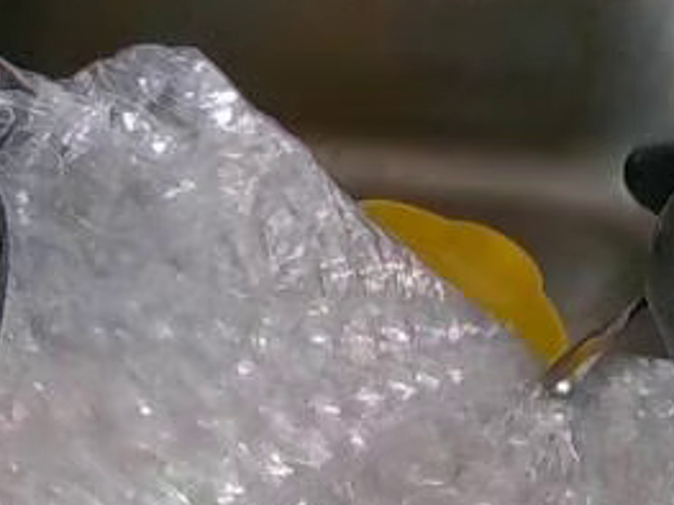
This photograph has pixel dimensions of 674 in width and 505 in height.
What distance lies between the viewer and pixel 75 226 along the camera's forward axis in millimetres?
127

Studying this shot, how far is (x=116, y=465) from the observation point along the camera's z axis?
118 millimetres

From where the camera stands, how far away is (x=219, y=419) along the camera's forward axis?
124mm

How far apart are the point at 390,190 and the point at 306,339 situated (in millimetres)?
416

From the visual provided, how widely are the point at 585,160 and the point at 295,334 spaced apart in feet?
1.549

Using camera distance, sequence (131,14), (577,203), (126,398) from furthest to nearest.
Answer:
(577,203) → (131,14) → (126,398)

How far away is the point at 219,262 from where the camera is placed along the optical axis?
0.133 metres

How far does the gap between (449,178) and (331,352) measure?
17.13 inches

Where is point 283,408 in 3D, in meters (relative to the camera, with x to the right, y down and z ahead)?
(-0.007, 0.019, 0.129)

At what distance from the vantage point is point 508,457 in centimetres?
14.2

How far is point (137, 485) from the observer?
11.7cm

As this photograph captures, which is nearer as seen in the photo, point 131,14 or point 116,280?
point 116,280

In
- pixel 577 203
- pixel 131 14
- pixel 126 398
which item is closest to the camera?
pixel 126 398

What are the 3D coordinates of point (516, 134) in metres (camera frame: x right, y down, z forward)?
(0.096, -0.064, 0.562)

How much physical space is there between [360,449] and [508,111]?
1.448 feet

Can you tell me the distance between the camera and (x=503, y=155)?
1.861 feet

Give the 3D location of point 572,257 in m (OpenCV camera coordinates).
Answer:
(0.124, 0.002, 0.558)

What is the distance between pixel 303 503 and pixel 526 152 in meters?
0.466

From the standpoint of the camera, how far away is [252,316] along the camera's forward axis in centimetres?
13.1

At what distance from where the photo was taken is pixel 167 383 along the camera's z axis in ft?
0.408

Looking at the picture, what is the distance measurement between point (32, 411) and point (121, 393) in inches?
0.42

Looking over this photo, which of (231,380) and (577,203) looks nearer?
(231,380)
